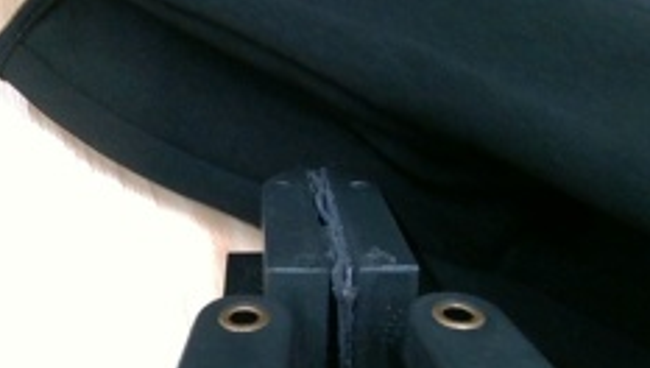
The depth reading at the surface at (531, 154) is 8 cm.
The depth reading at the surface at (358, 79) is 9 cm.
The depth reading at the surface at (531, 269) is 10 cm.
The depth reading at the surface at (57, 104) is 11 cm.
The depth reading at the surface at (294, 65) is 9 cm.
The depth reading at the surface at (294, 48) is 9 cm.
